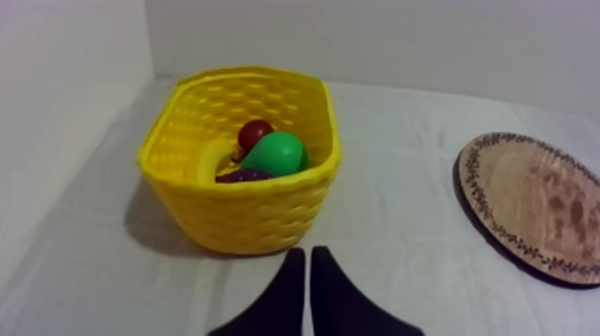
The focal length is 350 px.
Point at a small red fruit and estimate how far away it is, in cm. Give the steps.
Position in the image: (254, 134)
Opposite edges: (239, 144), (266, 121)
Size in pixels = √((266 - 239)² + (144 - 121)²) = 35 px
Physical size ≈ 4.6 cm
Depth = focal length × physical size / size in pixels = 350 × 4.6 / 35 = 46.0 cm
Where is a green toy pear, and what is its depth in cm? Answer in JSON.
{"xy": [277, 154], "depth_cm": 37.8}
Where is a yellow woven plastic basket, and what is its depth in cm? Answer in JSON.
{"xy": [242, 206], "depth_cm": 28.1}
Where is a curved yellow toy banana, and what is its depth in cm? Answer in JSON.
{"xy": [213, 159], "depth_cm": 44.5}
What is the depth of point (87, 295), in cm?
29.9
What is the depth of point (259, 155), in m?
0.38
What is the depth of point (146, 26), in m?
0.62
